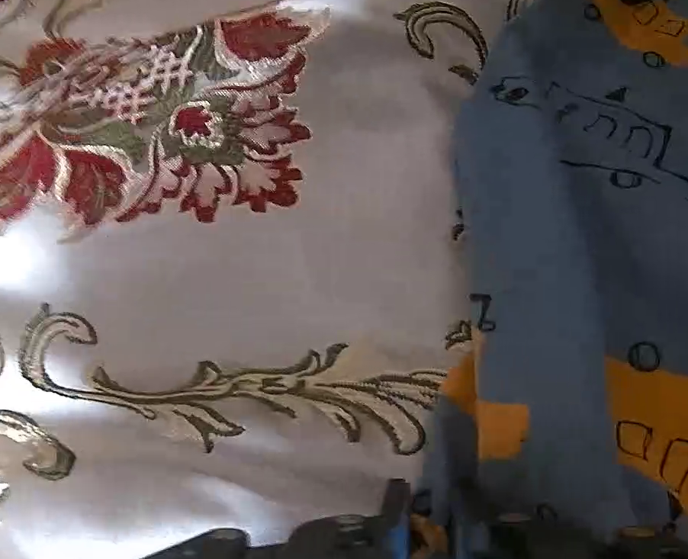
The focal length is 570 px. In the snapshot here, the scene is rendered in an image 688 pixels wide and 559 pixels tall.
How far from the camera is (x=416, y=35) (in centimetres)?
20.9

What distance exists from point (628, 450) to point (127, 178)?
19.2 cm

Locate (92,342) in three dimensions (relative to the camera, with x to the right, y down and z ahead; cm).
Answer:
(-8.3, 1.8, 17.2)

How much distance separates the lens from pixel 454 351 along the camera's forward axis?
18.2 cm

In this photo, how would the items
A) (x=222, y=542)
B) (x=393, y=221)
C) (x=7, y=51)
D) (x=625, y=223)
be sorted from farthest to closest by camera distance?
(x=7, y=51) → (x=393, y=221) → (x=625, y=223) → (x=222, y=542)

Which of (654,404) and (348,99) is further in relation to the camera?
(348,99)

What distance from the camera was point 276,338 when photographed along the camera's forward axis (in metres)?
0.185

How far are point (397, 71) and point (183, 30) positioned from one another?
91mm

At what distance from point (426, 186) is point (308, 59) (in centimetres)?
6.7

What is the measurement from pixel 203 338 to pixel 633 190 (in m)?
0.157

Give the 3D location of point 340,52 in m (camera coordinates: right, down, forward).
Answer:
(-0.004, -0.087, 0.205)

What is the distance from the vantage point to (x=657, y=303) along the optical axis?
6.40 inches

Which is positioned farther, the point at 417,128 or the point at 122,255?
the point at 417,128

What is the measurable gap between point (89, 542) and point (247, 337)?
0.082m

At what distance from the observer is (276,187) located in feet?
0.665

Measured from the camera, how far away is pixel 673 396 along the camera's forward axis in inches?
5.77

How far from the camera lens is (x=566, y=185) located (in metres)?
0.184

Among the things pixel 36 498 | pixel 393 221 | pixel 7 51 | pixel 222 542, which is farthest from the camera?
pixel 7 51

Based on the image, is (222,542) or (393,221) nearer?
(222,542)

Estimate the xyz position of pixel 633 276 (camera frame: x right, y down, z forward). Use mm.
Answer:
(95, -3, 170)

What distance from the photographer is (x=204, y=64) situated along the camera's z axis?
0.203 m

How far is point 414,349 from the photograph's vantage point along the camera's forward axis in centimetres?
18.4

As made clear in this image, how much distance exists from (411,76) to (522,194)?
67mm
